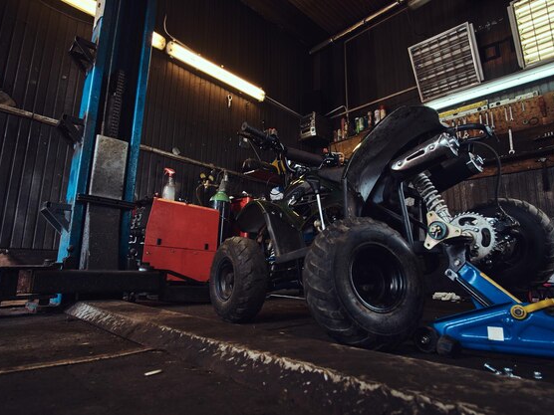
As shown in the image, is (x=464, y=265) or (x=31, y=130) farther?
(x=31, y=130)

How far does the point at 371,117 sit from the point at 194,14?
153 inches

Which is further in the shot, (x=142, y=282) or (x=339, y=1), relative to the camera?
(x=339, y=1)

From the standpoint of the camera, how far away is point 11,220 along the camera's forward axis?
3668 millimetres

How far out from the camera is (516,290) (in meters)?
1.65

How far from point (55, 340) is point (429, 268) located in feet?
5.98

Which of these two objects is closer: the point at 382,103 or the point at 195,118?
the point at 195,118

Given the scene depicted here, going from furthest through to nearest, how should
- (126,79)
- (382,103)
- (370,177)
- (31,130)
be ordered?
(382,103) > (31,130) > (126,79) > (370,177)

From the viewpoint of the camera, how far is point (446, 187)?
179 cm

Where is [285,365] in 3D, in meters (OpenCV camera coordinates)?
(0.02, 0.39, 0.77)

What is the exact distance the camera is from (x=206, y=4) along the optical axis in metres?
5.96

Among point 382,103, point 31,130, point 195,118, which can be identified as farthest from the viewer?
point 382,103

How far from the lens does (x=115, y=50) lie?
273 cm

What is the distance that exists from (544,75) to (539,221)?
168 inches

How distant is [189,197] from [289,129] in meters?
3.11

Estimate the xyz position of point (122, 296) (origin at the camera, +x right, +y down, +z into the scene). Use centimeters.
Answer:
(-117, 67, 240)

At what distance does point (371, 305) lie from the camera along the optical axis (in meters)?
1.23

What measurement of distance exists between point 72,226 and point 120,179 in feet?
1.60

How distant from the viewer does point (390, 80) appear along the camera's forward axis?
645 centimetres

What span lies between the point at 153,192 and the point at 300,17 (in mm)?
5338

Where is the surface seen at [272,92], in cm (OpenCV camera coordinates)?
(-9, -257, 693)

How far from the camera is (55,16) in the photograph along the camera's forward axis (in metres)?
4.25

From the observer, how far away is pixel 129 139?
9.03ft
